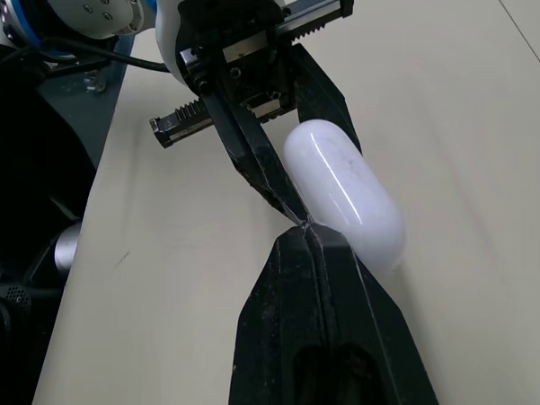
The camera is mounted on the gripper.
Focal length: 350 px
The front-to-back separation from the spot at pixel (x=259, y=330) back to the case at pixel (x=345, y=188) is 4.0 cm.
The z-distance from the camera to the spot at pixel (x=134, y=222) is 27.1 cm.
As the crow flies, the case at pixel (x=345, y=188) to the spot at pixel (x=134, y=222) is 21.2 cm.
